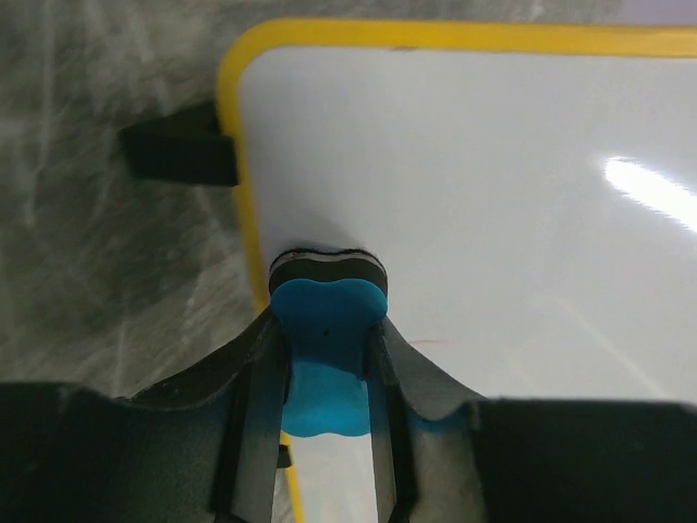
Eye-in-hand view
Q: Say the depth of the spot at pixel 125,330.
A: 14.1 cm.
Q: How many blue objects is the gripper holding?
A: The gripper is holding one blue object.
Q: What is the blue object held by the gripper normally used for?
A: wiping marks off a board
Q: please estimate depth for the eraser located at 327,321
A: 12.8 cm.
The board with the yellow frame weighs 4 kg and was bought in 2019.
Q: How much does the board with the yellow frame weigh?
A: 4 kg
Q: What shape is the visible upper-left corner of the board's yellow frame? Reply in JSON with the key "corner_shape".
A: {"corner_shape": "rounded"}
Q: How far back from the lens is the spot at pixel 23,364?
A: 12.0 cm.
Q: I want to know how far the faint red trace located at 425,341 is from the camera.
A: 16.9 cm.
